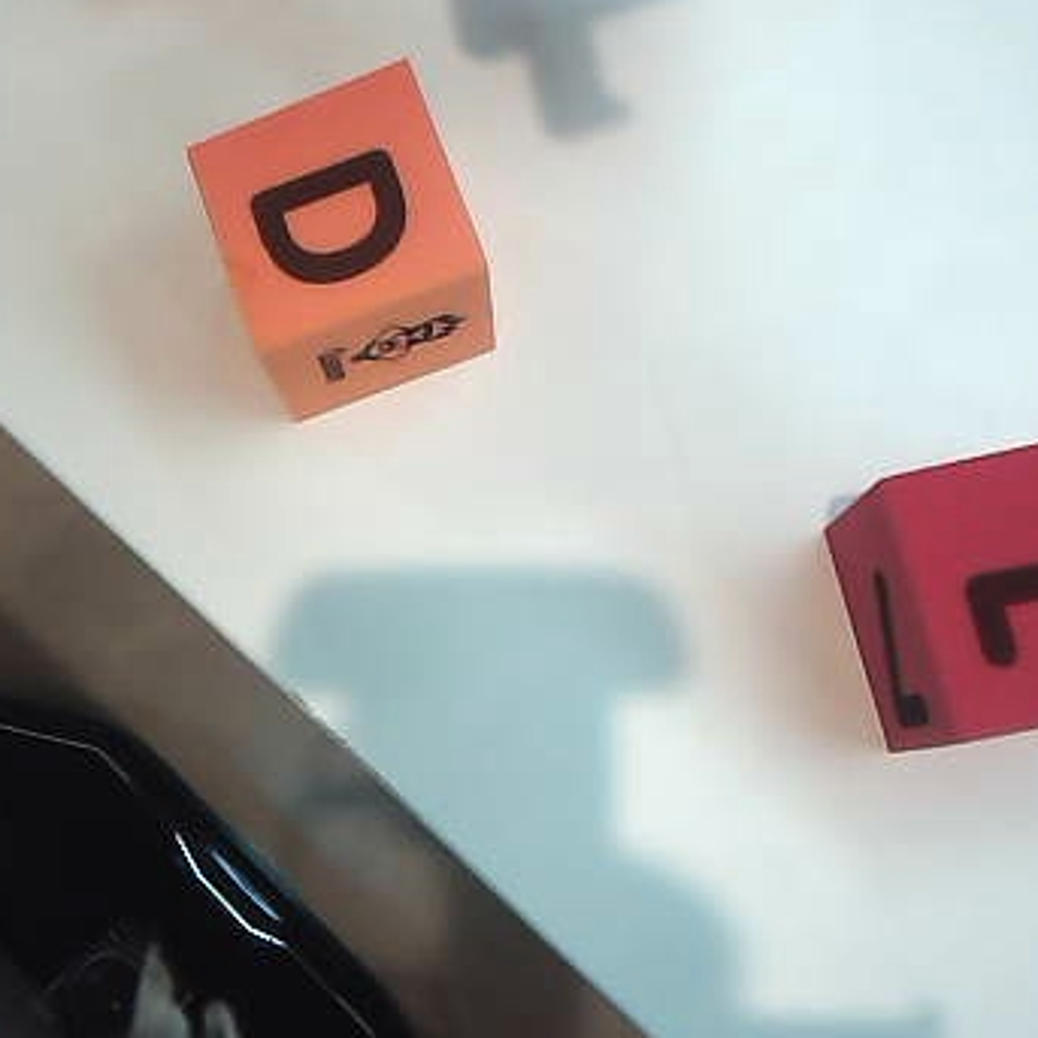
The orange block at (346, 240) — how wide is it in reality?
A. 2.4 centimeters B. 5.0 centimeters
B
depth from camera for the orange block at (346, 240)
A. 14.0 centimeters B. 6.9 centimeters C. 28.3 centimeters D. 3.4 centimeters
C
